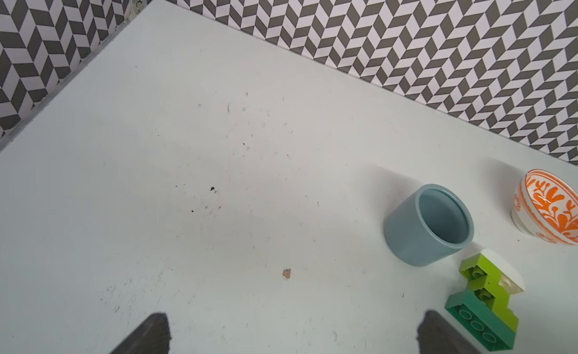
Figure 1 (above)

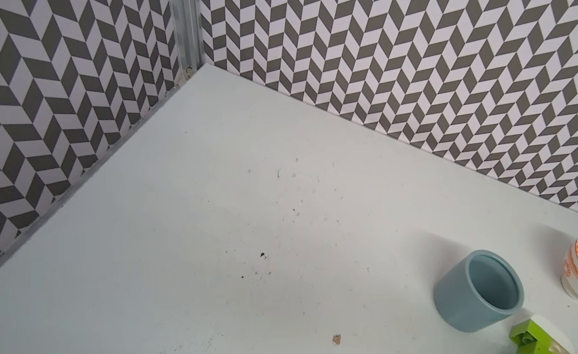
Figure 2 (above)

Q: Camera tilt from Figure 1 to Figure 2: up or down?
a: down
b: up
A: b
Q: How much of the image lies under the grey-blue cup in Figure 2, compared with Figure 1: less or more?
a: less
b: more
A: a
